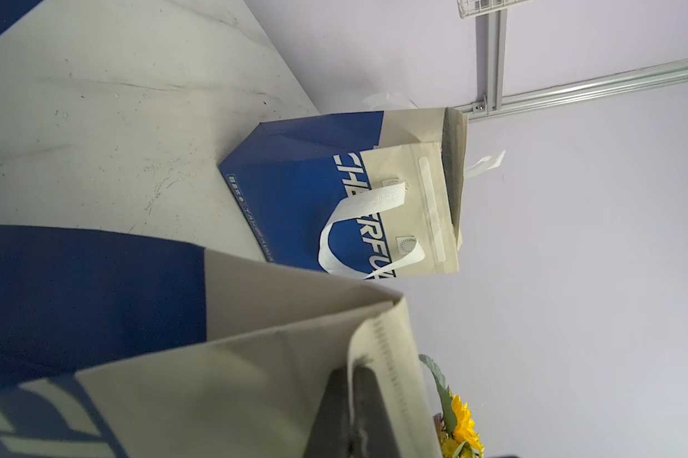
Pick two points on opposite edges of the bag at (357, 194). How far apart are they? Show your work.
Real span ≈ 28.0 cm
Endpoints: (238, 201), (461, 189)
Span in the image = √((461 − 238)² + (201 − 189)²) = 223 px
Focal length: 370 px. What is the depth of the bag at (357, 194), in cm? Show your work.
Depth = focal length × real span ÷ span in the image = 370 × 28.0 ÷ 223 = 46.5 cm
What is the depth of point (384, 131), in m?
0.431
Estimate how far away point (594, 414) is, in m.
0.633
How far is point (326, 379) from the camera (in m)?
0.092
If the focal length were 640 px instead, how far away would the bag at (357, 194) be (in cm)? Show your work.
Depth = focal length × real span ÷ span in the image = 640 × 28.0 ÷ 223 = 80.4 cm
